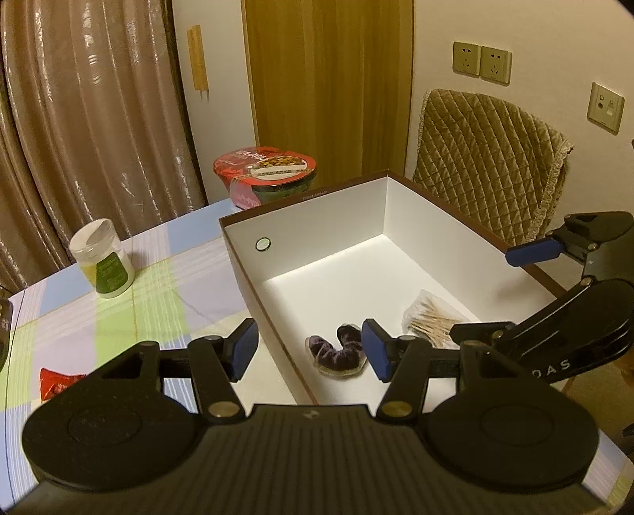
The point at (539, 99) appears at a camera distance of 44.5 centimetres.
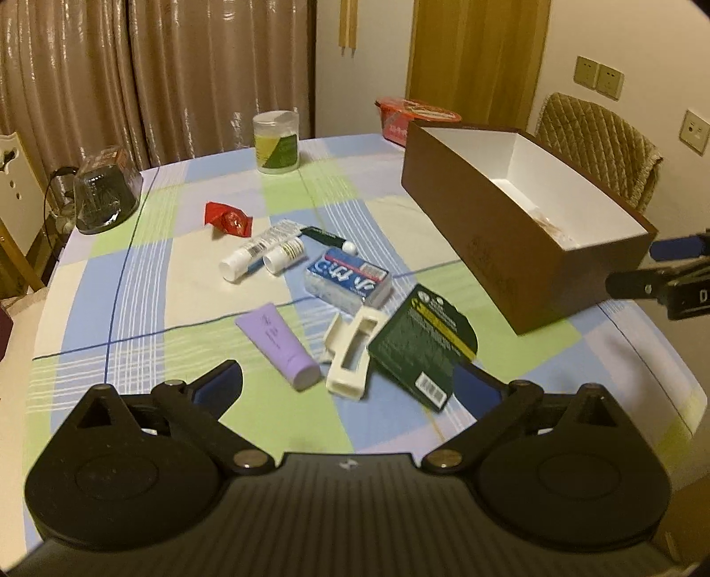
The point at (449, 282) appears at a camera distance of 37.7 centimetres.
